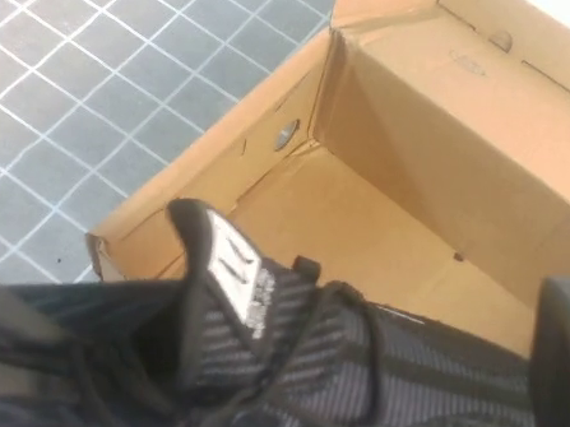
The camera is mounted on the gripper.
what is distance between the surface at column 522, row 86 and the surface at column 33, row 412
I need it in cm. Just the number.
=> 42.7
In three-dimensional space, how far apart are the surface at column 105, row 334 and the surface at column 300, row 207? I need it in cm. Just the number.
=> 32.8
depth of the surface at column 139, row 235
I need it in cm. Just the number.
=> 43.2
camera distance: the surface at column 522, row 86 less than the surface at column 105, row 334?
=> No
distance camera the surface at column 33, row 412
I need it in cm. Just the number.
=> 22.7
